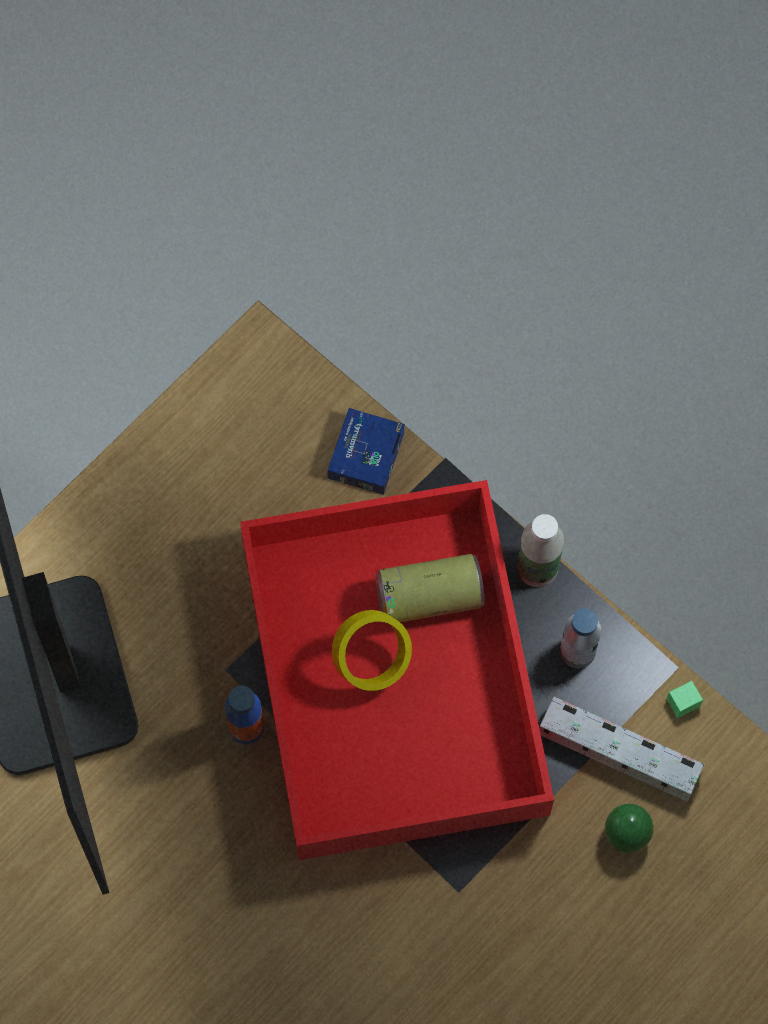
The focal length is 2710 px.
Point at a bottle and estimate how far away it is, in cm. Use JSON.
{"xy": [580, 639], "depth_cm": 316.1}
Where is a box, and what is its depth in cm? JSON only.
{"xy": [366, 451], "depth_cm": 331.4}
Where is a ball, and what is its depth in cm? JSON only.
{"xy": [629, 828], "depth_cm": 312.6}
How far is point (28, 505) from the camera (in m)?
4.210
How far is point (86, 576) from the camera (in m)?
3.278
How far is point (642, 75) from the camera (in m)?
4.476
